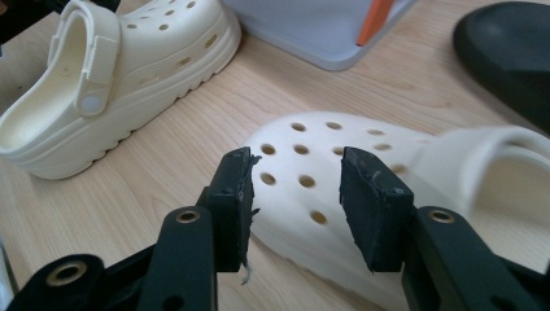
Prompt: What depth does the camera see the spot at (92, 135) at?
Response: 26.1 cm

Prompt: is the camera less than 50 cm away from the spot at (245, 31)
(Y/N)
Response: Y

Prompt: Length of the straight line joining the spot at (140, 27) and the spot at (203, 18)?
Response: 5.7 cm

